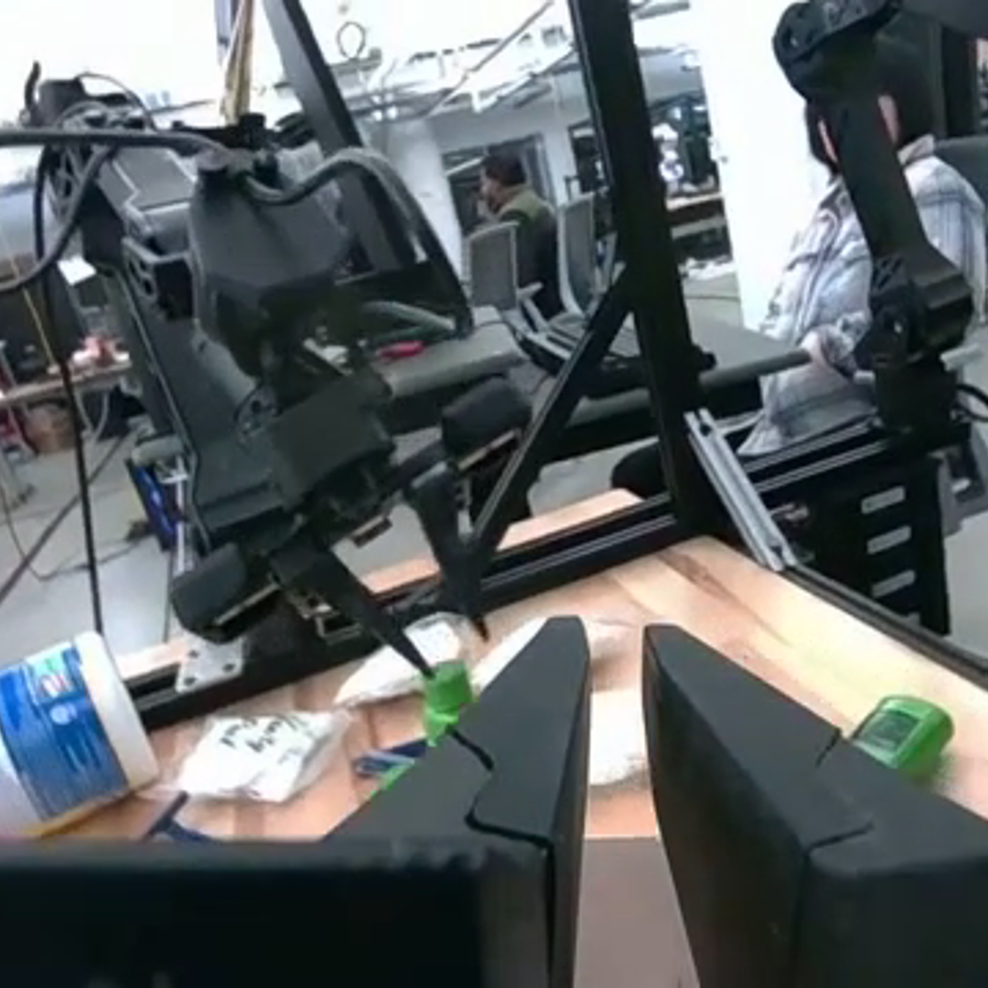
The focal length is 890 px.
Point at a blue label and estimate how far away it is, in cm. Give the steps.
Location: (45, 712)
Edges: (27, 662), (81, 803)
Size in the image = √((81 - 27)² + (803 - 662)²) = 151 px
Real size ≈ 9.2 cm
Depth = focal length × real size / size in the image = 890 × 9.2 / 151 = 54.2 cm
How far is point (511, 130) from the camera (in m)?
4.359
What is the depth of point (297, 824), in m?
0.507
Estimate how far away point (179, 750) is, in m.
0.618
